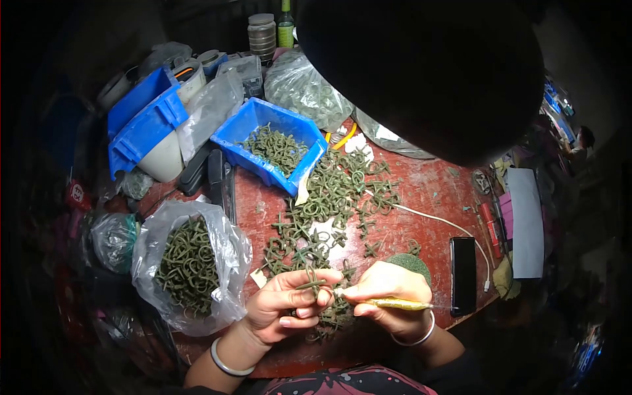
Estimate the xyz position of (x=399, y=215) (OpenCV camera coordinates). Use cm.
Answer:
(14.1, 1.7, 36.9)

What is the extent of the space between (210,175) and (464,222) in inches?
20.62

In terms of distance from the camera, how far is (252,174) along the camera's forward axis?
0.361m

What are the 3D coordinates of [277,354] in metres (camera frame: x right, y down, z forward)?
(-0.080, 0.244, 0.264)

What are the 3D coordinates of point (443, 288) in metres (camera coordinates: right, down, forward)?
(0.230, 0.159, 0.326)

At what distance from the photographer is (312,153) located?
13.65 inches

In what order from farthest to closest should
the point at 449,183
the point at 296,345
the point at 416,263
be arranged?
1. the point at 449,183
2. the point at 416,263
3. the point at 296,345

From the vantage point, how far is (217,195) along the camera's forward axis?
295 millimetres

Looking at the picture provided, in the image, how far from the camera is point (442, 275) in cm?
33.5

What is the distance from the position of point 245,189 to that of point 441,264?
0.404m

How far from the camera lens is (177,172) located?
1.106 feet

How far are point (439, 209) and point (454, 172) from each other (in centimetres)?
12.5

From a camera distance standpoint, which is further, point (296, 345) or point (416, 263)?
point (416, 263)

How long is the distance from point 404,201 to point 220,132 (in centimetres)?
36.5

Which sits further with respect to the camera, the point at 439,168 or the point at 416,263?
the point at 439,168

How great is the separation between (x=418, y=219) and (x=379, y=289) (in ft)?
0.802

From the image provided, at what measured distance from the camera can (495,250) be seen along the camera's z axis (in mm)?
360

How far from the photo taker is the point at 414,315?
0.179 m

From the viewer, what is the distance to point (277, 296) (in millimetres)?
194

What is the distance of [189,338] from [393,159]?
0.543 metres

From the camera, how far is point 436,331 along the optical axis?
0.714 feet

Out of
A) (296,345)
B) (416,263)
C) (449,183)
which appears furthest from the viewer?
(449,183)
